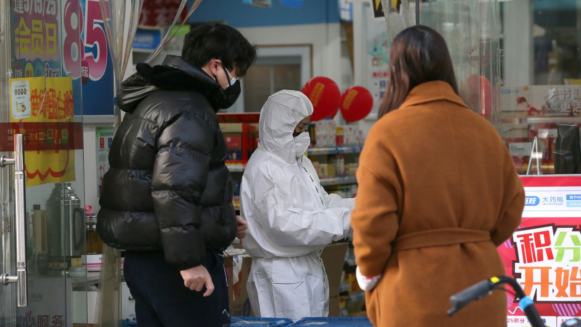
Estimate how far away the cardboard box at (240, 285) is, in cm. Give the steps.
Edge pixels: (237, 255), (239, 316)
Actual size: about 40.8 cm
Apparent size = sqrt((239 - 237)^2 + (316 - 255)^2) = 61 px
Focal length: about 1300 px
Depth = focal length * actual size / apparent size = 1300 * 40.8 / 61 = 869.5 cm
